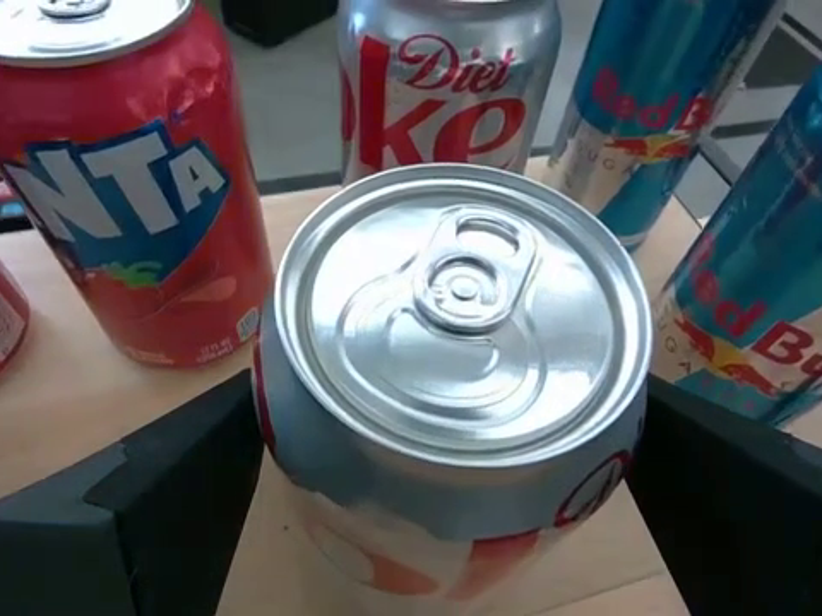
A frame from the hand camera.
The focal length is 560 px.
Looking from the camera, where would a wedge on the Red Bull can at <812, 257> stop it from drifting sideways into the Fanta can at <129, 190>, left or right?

left

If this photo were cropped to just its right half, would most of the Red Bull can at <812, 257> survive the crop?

yes

